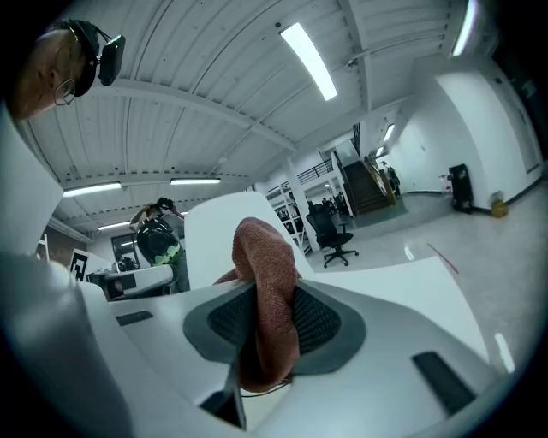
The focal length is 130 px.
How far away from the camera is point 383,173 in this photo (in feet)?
11.123

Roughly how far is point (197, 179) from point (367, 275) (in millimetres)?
3142

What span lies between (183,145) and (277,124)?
1.830 m

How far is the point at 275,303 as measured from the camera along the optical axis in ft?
0.265

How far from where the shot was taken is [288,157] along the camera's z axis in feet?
11.102

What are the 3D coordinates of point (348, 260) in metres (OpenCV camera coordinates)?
(1.305, 0.816, 2.019)

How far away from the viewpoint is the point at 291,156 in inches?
131.57

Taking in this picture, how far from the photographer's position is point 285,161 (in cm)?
341.7

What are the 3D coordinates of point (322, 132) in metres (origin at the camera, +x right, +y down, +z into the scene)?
(1.156, -1.984, 2.721)

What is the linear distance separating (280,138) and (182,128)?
193.0 cm

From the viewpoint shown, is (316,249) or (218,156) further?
(316,249)

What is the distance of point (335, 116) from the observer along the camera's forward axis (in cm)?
237.7

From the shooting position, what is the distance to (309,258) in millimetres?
2809

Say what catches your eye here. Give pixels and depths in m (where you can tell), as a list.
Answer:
- shade (230,230)
- cloth (267,299): 0.082 m

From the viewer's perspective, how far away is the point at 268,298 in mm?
81

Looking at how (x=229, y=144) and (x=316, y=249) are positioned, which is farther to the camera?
(x=316, y=249)

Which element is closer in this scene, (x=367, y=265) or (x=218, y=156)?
(x=367, y=265)

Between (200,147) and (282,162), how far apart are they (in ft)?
6.984
